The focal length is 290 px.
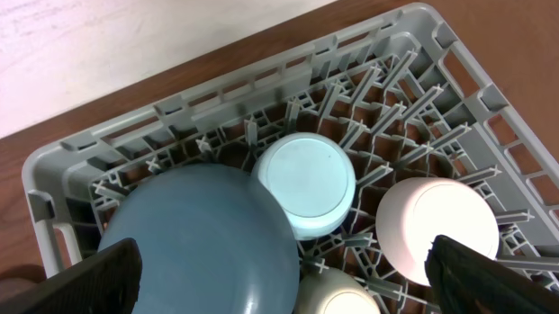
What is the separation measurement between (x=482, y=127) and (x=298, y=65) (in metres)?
0.237

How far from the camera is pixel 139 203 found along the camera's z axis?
0.253 m

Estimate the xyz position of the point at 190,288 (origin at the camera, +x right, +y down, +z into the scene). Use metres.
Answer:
(-0.071, 0.104, 0.230)

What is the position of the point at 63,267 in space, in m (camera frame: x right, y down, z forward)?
(-0.193, 0.099, 0.258)

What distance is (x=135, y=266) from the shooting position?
0.091 meters

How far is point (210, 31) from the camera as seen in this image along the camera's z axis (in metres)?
0.406

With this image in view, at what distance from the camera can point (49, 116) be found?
39.1 centimetres

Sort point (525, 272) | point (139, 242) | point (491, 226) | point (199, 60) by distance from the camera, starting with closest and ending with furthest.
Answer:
point (139, 242) < point (491, 226) < point (525, 272) < point (199, 60)

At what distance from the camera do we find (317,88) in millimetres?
408

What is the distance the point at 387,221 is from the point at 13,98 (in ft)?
1.474

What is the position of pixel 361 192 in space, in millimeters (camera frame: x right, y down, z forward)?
(102, 45, 365)

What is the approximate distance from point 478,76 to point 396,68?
3.90 inches

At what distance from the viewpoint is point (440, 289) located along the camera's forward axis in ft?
0.281

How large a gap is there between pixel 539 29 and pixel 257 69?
1.569 ft

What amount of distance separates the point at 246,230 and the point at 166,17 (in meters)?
0.277

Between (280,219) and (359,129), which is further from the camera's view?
(359,129)

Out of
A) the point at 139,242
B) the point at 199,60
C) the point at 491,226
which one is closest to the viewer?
the point at 139,242

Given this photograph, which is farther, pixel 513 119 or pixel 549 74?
pixel 549 74

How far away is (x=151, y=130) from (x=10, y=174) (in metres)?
0.209

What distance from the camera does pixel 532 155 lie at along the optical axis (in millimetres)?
308

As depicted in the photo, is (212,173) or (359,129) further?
(359,129)

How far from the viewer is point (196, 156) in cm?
37.0

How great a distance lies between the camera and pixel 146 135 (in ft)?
1.109
